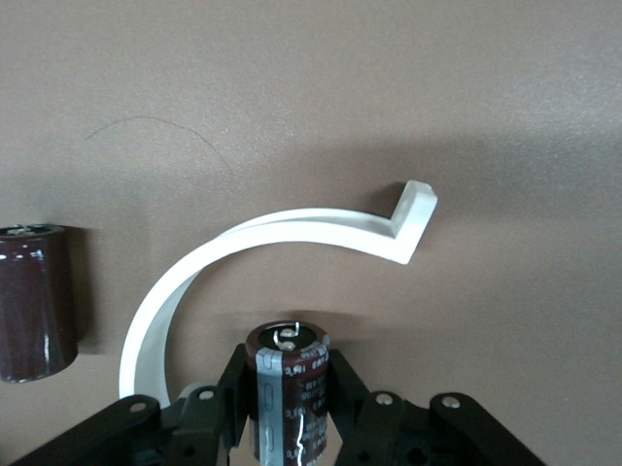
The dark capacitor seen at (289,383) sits 12.4 centimeters from the camera.
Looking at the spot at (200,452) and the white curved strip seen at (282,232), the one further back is the white curved strip seen at (282,232).
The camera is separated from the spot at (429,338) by 16.1 centimeters.
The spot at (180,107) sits 15.2 centimeters from the camera.
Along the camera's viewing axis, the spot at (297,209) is 15.5 centimeters out.
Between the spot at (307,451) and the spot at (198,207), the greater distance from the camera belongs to the spot at (198,207).
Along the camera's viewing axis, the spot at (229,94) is 14.9 centimeters out.
